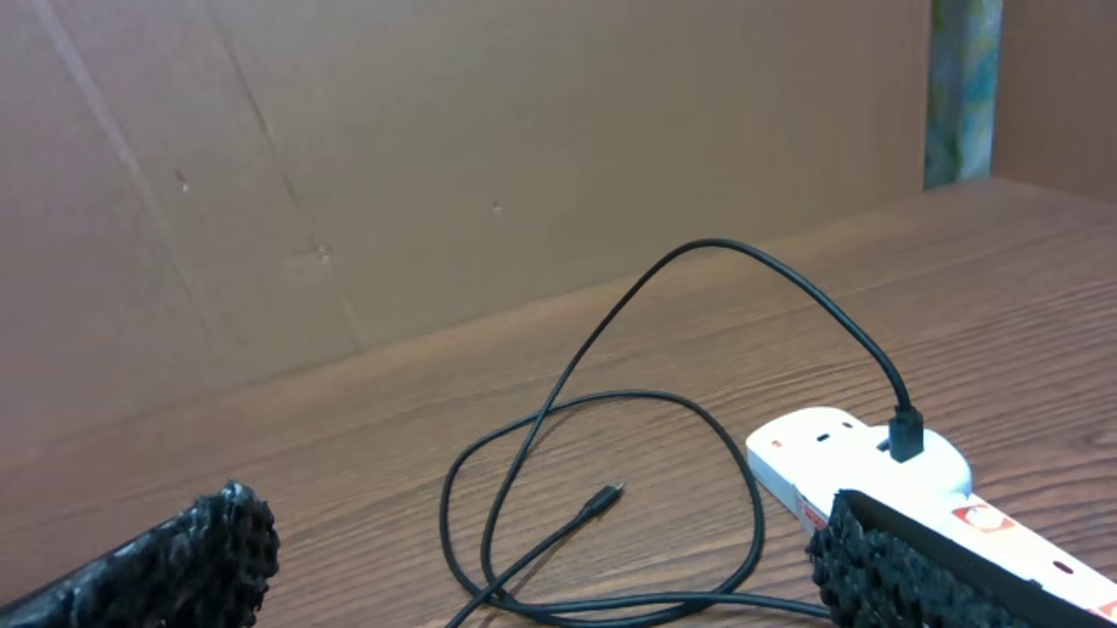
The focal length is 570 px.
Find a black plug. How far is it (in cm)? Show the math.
Pixel: (904, 426)
Edge pixels: (905, 410), (905, 461)
Size in the image = 461 − 410 = 51 px
Real size ≈ 2.4 cm
Depth = focal length × real size ÷ size in the image = 570 × 2.4 ÷ 51 = 26.8 cm
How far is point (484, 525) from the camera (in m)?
0.36
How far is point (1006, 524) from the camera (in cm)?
22.7
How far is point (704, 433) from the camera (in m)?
0.38
